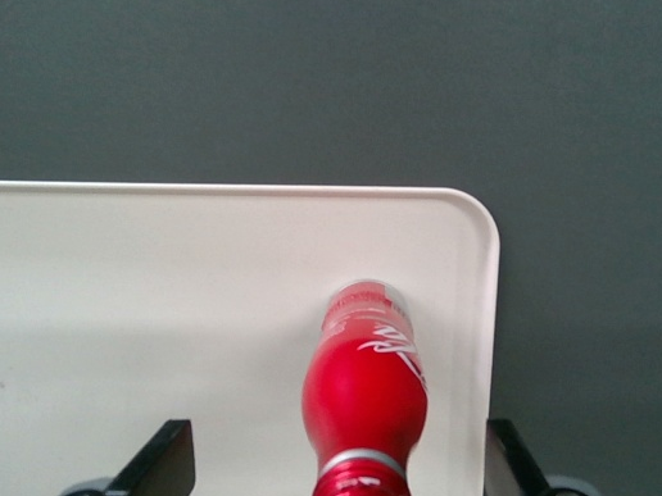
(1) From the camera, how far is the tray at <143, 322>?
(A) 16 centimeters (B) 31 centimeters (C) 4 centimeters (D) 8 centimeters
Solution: (B)
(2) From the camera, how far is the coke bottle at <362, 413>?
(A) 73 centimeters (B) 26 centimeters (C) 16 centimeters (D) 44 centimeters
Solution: (C)
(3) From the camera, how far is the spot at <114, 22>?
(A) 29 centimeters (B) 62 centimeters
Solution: (A)
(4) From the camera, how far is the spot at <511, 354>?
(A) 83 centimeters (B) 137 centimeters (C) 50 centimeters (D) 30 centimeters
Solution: (D)
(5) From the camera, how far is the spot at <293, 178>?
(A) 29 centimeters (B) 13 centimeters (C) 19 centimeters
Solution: (A)
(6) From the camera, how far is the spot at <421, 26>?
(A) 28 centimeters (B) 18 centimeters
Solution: (A)
